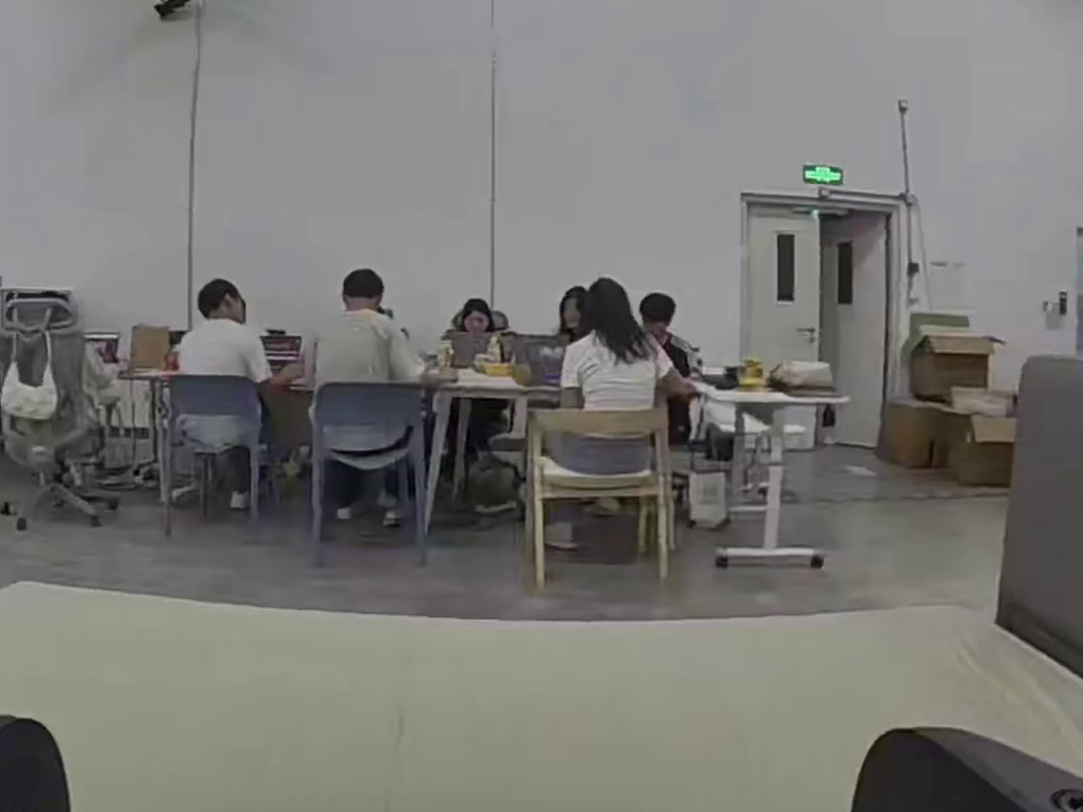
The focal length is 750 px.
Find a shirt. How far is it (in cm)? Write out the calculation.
Position in the image: (610, 385)
Edges: (561, 369), (660, 376)
Span in the image = √((660 − 561)² + (376 − 369)²) = 99 px
True span ≈ 40.4 cm
Depth = focal length × true span / span in the image = 750 × 40.4 / 99 = 306.1 cm
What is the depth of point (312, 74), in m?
5.886
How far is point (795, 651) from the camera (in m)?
1.147
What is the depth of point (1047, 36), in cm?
548.1
